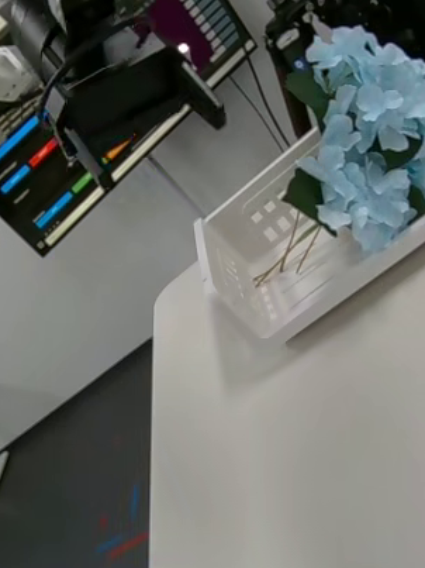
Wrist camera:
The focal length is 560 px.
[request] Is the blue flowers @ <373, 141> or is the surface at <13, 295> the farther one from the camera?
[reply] I think the surface at <13, 295>.
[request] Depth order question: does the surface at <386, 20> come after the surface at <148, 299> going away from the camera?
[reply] No
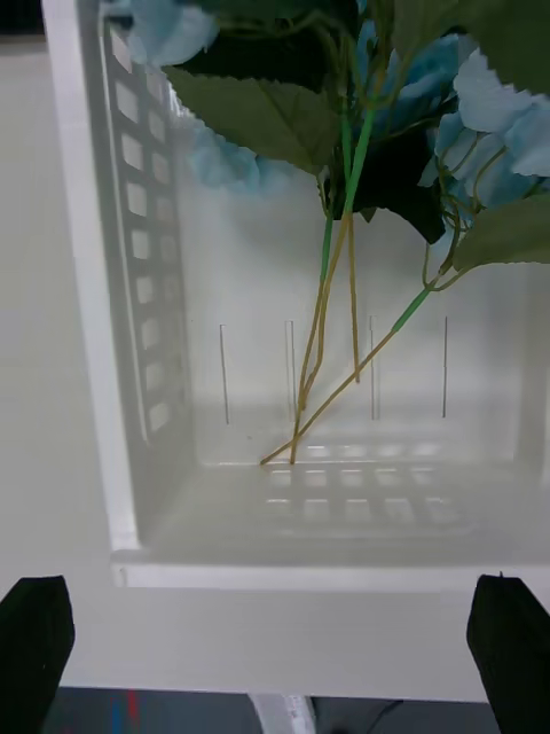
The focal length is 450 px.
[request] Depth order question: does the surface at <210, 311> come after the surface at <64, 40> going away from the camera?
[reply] Yes
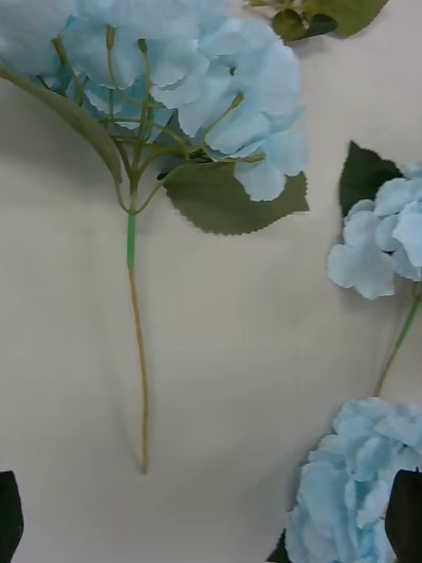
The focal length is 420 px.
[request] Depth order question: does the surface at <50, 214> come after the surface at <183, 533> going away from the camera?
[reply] No
